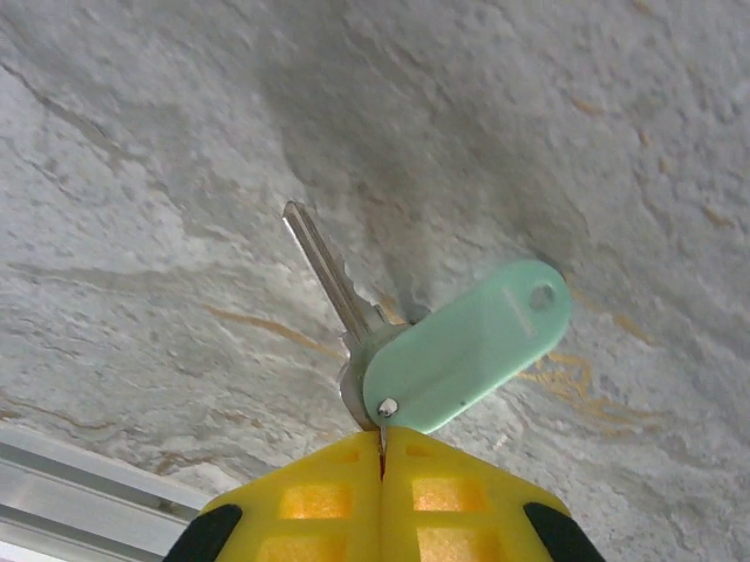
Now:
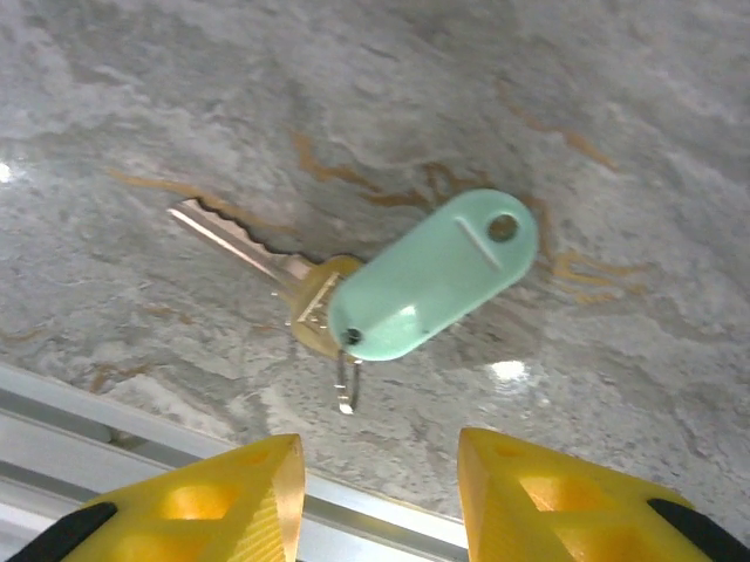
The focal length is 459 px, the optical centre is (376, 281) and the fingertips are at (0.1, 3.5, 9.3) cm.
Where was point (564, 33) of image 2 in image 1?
[626, 244]
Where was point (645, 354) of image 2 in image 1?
[652, 474]
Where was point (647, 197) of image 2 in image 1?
[672, 365]
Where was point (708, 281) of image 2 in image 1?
[711, 426]
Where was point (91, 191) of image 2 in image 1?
[185, 319]
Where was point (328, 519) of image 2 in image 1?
out of view
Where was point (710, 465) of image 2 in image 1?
[693, 555]
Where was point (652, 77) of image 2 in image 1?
[691, 282]
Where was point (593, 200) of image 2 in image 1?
[628, 363]
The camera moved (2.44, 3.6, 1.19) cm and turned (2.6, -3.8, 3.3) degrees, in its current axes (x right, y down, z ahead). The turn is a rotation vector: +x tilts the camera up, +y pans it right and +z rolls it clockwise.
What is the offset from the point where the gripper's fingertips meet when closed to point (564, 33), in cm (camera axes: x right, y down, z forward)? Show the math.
In image 1: (626, 244)
Lens distortion: small
Corrected for the turn = (626, 244) rotated by (-2.6, 3.8, -3.3) degrees = (664, 248)
Parallax in y = 248 − 33 = 215 px
Pixels from centre = 248 − 281 = -33 px
Depth = (focal length × move down − pixels from centre × move ahead) / parallax = (459 × 3.6 − (-33) × 1.19) / 215 = (1652.4 − (-39.27)) / 215 = 1691.67 / 215 = 7.9 cm
Right of the camera = (x − centre x) × depth / focal length = (564 − 376) × 7.9 / 459 = 3.2 cm
Down from the camera = (y − centre y) × depth / focal length = (33 − 281) × 7.9 / 459 = -4.3 cm
From the fingertips = (right, down, depth) − fingertips = (3.2, -4.3, 7.9) − (0.1, 3.5, 9.3) = (3.1, -7.8, -1.4) cm
Would closing now pinch that exact spot? no
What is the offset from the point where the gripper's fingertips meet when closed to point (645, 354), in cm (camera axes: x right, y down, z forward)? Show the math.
In image 1: (652, 474)
Lens distortion: small
Corrected for the turn = (652, 474) rotated by (-2.6, 3.8, -3.3) degrees = (714, 490)
Parallax in y = 490 − 354 = 136 px
Pixels from centre = 490 − 281 = 209 px
Depth = (focal length × move down − pixels from centre × move ahead) / parallax = (459 × 3.6 − 209 × 1.19) / 136 = (1652.4 − 248.71) / 136 = 1403.69 / 136 = 10.3 cm
Right of the camera = (x − centre x) × depth / focal length = (645 − 376) × 10.3 / 459 = 6.0 cm
Down from the camera = (y − centre y) × depth / focal length = (354 − 281) × 10.3 / 459 = 1.6 cm
From the fingertips = (right, down, depth) − fingertips = (6.0, 1.6, 10.3) − (0.1, 3.5, 9.3) = (5.9, -1.9, 1.0) cm
Would closing now pinch that exact spot? no
